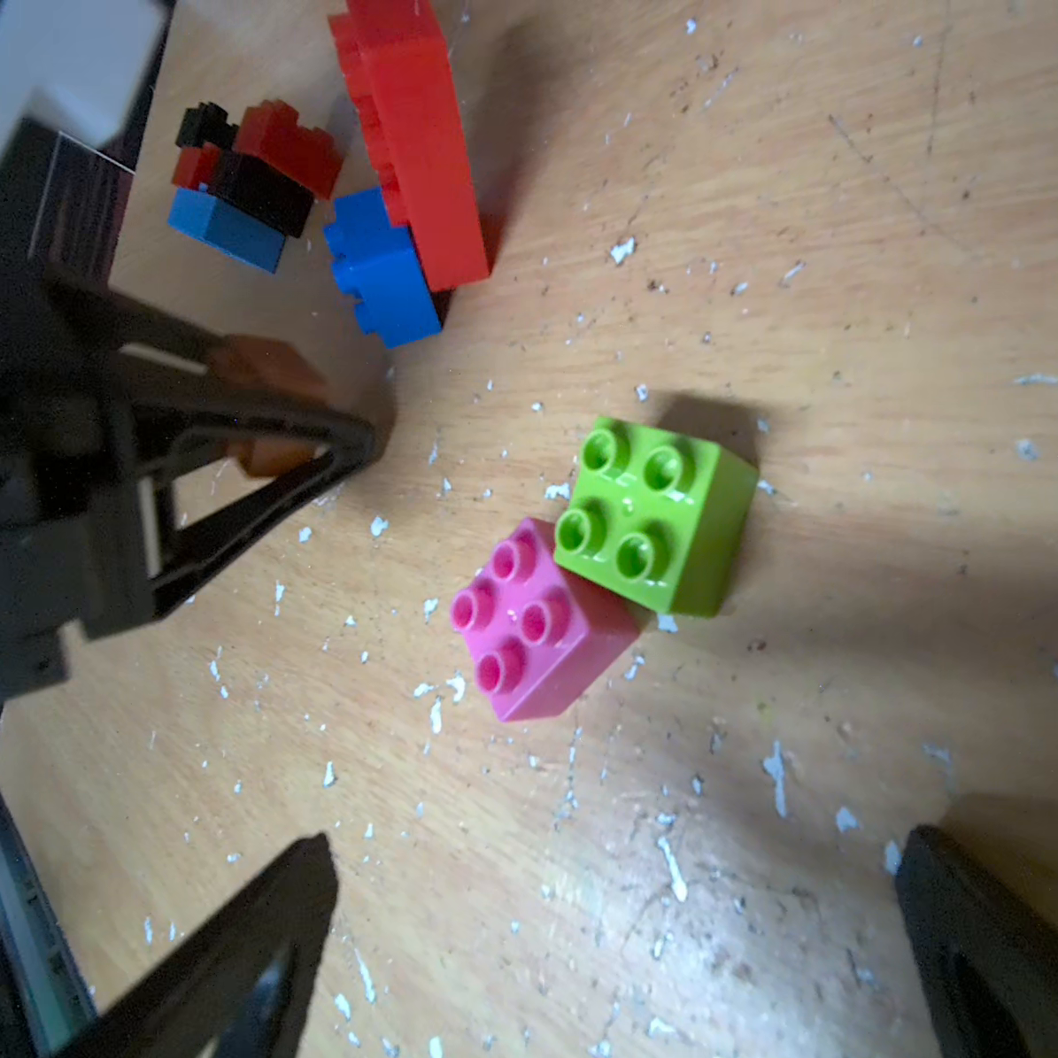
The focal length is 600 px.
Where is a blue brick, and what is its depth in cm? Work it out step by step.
Pixel: (375, 263)
Edge pixels: (336, 283), (417, 256)
Span in pixels = √((417 − 336)² + (283 − 256)²) = 85 px
True span ≈ 2.5 cm
Depth = focal length × true span / span in pixels = 600 × 2.5 / 85 = 17.6 cm
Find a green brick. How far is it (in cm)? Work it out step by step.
Pixel: (653, 521)
Edge pixels: (572, 494), (738, 542)
Span in pixels = √((738 − 572)² + (542 − 494)²) = 173 px
True span ≈ 3.5 cm
Depth = focal length × true span / span in pixels = 600 × 3.5 / 173 = 12.1 cm
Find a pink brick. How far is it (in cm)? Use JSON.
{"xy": [547, 629], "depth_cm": 12.0}
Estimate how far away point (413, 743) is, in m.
0.17
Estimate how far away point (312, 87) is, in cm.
30.0
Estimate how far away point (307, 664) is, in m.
0.21
